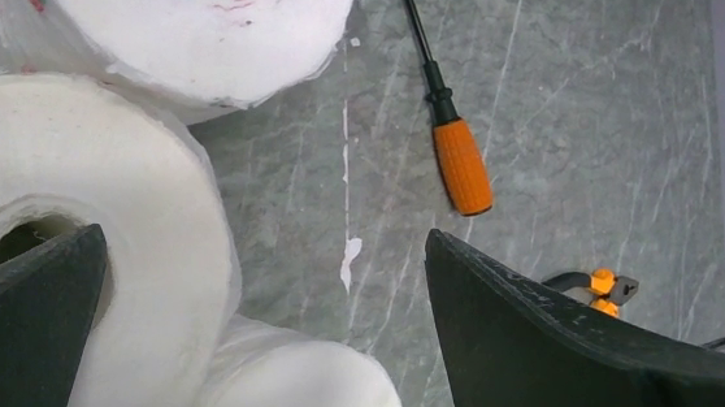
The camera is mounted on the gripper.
[request] To nest the screwdriver at x=454, y=141 onto the white roll at x=5, y=154, which horizontal direction must the screwdriver at x=454, y=141 move as the camera sees it: right or left?
[reply] left
[request] Which side of the white roll at x=5, y=154, left or right, should a spoon go if it must sit between the white roll at x=5, y=154 and the screwdriver at x=454, y=141 in the picture?
[reply] right
[request] Which of the white roll at x=5, y=154 or the screwdriver at x=454, y=141 would a ball rolled straight from the camera at constant speed hit first, if aimed at each in turn?
[reply] the white roll
[request] If something moved straight from the lens to each object at the same pace, which trip, to the screwdriver at x=454, y=141 or the white roll at x=5, y=154, would be quicker?
[reply] the white roll
